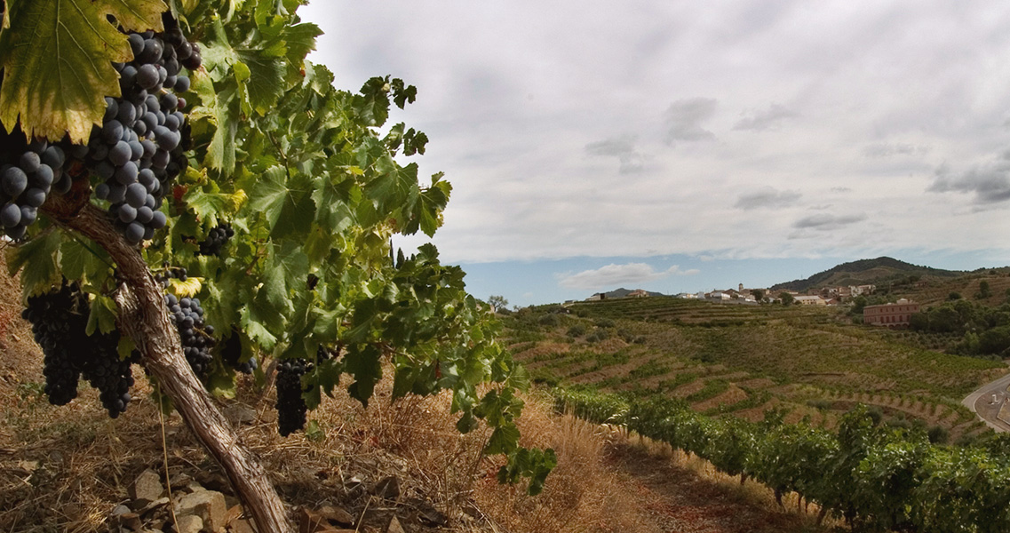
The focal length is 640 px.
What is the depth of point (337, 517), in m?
3.736
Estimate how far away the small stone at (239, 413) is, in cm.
498.4
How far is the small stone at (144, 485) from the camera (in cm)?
351.4
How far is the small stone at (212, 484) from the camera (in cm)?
375.6
